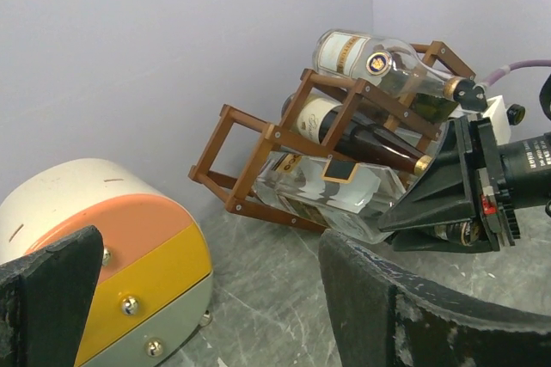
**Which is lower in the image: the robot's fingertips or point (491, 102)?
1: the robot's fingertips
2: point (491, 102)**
1

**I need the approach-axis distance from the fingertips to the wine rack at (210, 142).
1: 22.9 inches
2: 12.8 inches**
2

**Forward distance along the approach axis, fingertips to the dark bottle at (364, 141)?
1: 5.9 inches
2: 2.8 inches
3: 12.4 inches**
3

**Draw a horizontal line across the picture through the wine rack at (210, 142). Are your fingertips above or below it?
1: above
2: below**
2

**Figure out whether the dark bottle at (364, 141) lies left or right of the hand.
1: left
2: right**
2

